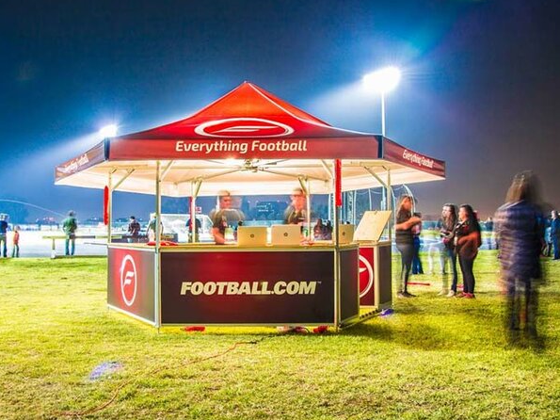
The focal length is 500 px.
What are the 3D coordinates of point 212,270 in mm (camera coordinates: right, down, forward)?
(-954, 851, 6991)

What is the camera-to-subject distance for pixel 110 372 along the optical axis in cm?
503

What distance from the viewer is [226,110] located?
25.6ft

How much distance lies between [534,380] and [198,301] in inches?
163

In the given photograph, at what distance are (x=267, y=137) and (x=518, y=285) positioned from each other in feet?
11.7

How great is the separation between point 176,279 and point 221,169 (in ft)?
13.6

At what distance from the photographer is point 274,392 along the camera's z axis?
4513 mm

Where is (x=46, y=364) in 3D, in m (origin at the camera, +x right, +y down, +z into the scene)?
(-2.54, 1.68, 5.28)

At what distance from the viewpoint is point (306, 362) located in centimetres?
553

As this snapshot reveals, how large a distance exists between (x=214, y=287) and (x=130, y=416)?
3187 millimetres

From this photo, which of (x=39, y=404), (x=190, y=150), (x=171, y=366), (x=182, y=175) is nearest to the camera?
(x=39, y=404)

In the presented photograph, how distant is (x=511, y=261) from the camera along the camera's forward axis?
6.17 metres

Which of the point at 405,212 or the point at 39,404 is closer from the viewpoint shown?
the point at 39,404

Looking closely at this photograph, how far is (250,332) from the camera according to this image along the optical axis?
7.12 metres

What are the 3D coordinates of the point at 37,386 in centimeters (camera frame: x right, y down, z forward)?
(-228, 166, 455)

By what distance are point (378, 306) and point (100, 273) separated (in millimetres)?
9989

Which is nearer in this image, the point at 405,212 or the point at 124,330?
the point at 124,330

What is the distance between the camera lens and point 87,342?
20.8ft

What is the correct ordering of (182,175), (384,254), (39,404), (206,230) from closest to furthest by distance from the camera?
(39,404)
(384,254)
(182,175)
(206,230)

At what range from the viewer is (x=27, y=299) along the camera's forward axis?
9987 millimetres

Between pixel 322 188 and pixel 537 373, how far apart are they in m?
8.40

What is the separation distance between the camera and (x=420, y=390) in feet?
15.2

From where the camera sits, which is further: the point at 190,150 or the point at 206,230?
the point at 206,230
